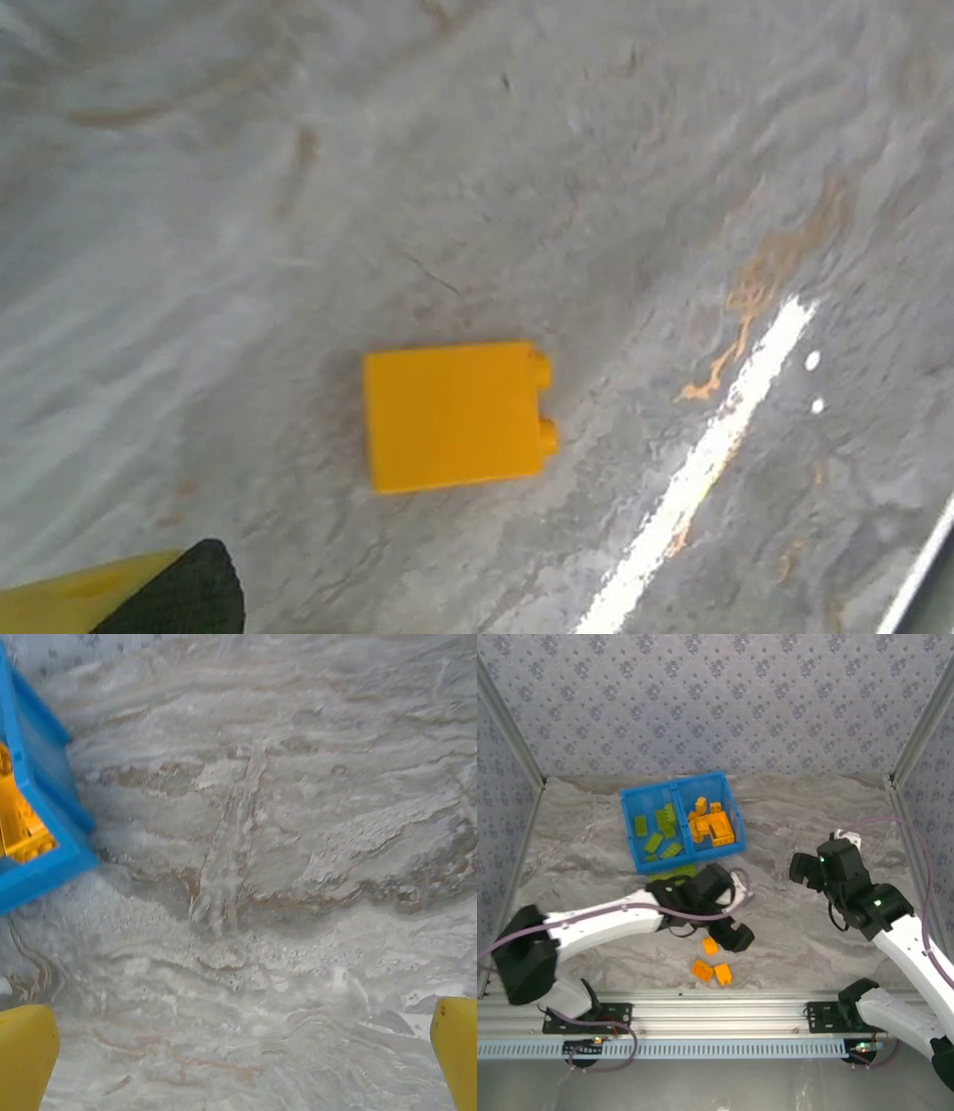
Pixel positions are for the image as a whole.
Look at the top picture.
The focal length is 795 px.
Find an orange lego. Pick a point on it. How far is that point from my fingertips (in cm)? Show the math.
Where the fingertips would meet: at (604, 596), depth ≈ 9.3 cm
Orange lego: at (456, 413), depth ≈ 17.9 cm
Ahead = object depth - fingertip depth = 17.9 - 9.3 = 8.6 cm
Right of the fingertips ≈ -3.2 cm
Down from the fingertips ≈ -0.9 cm
Straight-line distance = √(ahead² + right² + down²) = √(8.6² + (-3.2)² + (-0.9)²) = 9.2 cm
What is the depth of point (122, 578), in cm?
8.1
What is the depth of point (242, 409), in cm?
18.1
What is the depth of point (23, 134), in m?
0.17
